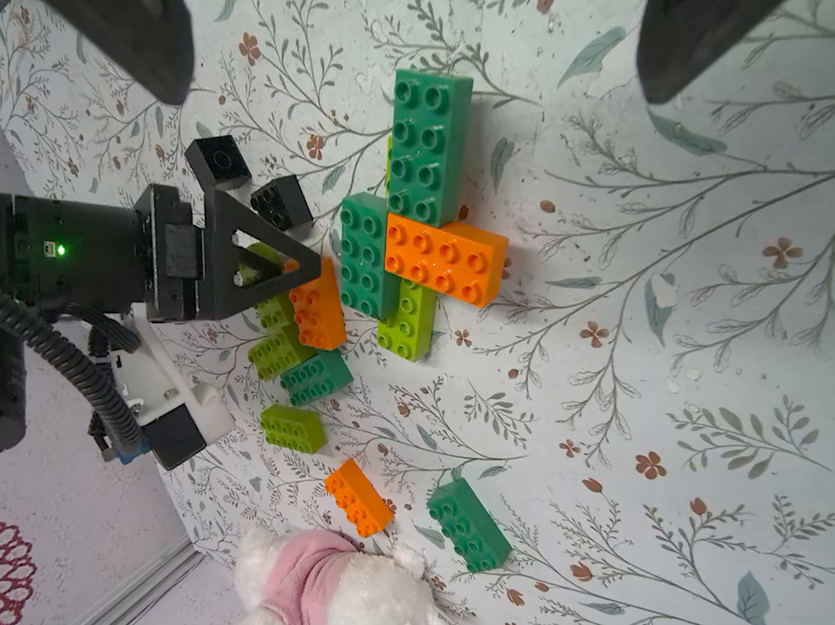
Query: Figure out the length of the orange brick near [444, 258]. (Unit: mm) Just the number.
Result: 67
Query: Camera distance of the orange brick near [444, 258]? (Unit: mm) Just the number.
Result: 241
